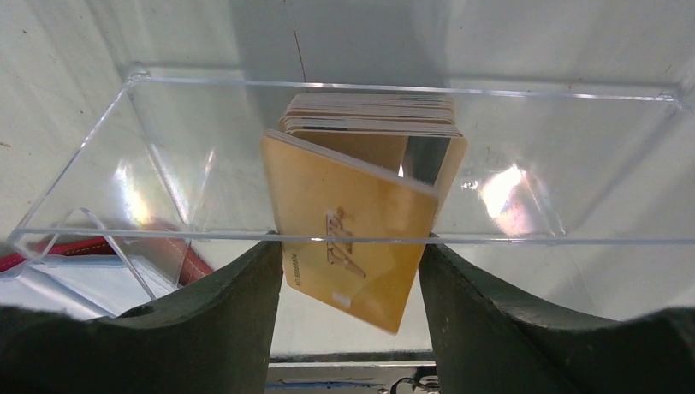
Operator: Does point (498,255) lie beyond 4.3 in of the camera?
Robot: Yes
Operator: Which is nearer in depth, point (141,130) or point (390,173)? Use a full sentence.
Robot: For point (141,130) versus point (390,173), closer to the camera is point (390,173).
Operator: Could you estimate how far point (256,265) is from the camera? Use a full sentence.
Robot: Seen from the camera, point (256,265) lies at a depth of 4.3 in.
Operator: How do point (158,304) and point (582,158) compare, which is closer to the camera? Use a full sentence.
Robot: When point (158,304) and point (582,158) are compared by distance to the camera, the closer is point (158,304).
